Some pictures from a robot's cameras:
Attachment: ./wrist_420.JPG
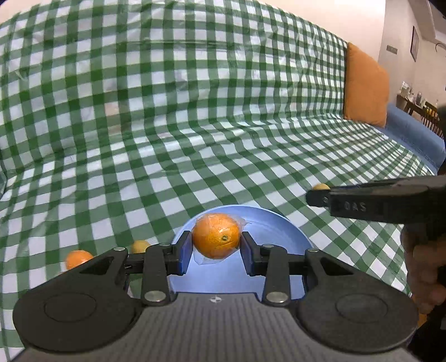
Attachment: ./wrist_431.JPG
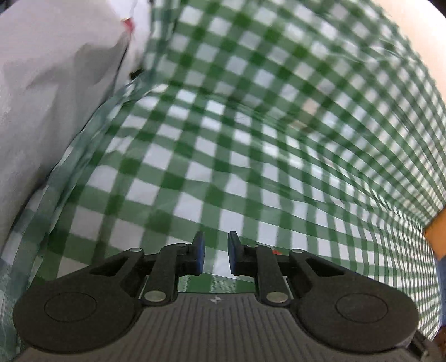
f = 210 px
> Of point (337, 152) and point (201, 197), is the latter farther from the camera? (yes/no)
no
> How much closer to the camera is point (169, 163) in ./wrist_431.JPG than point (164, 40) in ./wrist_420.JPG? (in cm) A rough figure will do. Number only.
14
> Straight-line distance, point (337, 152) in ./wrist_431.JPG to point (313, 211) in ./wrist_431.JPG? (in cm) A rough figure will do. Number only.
24
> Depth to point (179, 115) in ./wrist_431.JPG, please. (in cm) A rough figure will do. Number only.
35
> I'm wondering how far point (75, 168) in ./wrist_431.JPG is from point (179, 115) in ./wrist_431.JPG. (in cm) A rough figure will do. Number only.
20
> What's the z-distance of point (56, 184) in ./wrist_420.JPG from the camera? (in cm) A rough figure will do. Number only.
34
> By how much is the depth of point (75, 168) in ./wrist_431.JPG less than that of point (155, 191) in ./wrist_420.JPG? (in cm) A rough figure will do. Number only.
16
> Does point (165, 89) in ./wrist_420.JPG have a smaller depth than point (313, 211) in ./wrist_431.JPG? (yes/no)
no
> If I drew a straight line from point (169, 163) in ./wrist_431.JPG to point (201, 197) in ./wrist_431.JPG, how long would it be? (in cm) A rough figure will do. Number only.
6
